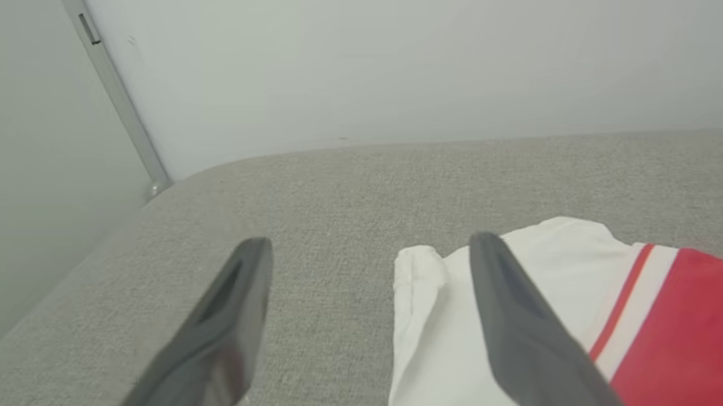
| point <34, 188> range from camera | 22 inches |
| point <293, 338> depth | 9 inches |
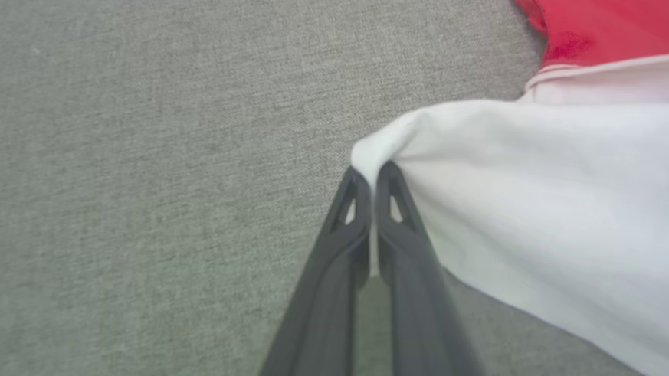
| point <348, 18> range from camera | 6 inches |
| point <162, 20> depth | 7 inches |
